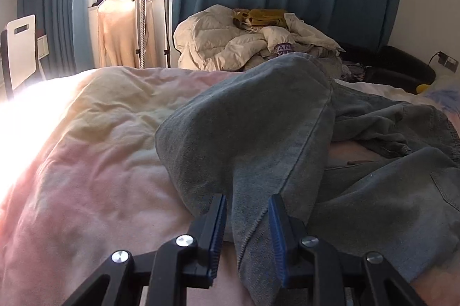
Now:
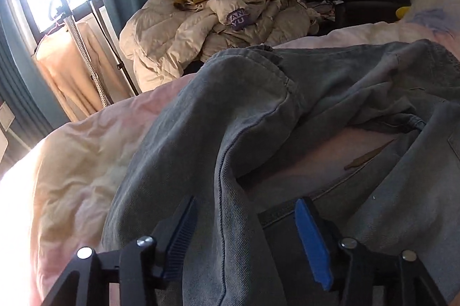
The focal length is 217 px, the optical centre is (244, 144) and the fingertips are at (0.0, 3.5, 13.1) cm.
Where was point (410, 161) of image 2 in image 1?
[397, 165]
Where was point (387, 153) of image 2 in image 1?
[379, 162]
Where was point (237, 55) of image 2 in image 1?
[301, 56]
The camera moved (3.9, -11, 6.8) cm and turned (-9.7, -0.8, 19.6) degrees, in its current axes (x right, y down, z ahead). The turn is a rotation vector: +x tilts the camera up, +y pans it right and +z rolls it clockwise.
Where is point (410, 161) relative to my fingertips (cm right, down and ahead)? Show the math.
Same point in image 1: (397, 165)
Lens distortion: too large to triangulate
Depth ≈ 19.5 cm
Right of the camera ≈ 19.0 cm
Down from the camera ≈ 2.0 cm
From the fingertips = (right, down, depth) - fingertips = (19.0, 2.0, 19.5) - (0.0, 3.5, 13.1) = (19.0, -1.5, 6.4) cm
Would the fingertips close on that exact spot? no
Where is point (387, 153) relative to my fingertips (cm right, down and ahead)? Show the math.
Same point in image 1: (379, 162)
Lens distortion: too large to triangulate
Depth ≈ 21.5 cm
Right of the camera ≈ 16.8 cm
Down from the camera ≈ 1.0 cm
From the fingertips = (right, down, depth) - fingertips = (16.8, 1.0, 21.5) - (0.0, 3.5, 13.1) = (16.8, -2.5, 8.4) cm
Would the fingertips close on that exact spot? no
